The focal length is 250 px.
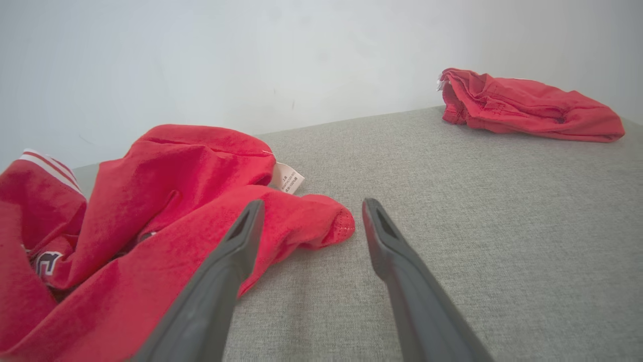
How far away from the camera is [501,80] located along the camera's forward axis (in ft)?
0.864

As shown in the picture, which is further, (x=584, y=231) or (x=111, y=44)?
(x=111, y=44)

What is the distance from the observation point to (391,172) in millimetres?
240

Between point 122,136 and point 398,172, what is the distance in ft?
2.290

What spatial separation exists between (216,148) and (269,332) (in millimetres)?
141

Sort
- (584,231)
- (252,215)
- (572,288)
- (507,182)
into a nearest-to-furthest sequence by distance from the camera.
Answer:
(252,215), (572,288), (584,231), (507,182)

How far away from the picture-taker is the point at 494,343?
120mm

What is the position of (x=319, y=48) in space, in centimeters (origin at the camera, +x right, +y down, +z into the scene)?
(-0.5, -29.1, 47.1)

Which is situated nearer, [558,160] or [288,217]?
[288,217]

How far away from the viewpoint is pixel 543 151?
0.232 metres

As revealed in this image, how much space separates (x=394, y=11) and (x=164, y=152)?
463 millimetres

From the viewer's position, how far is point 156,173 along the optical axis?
6.71 inches

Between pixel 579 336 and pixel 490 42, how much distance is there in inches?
20.47

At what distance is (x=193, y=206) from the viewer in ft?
0.583

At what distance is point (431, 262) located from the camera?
159 millimetres

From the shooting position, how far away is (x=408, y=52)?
18.22 inches

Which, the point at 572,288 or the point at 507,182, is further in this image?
the point at 507,182

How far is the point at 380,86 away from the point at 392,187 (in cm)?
36.2

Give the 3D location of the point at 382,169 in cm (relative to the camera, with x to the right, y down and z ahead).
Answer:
(6.1, -3.0, 24.7)

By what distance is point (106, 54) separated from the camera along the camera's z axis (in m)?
0.498

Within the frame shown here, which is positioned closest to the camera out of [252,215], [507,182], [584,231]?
[252,215]

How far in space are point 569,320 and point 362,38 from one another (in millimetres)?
499

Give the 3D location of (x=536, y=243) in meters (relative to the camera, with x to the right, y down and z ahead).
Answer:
(0.140, 0.029, 0.156)
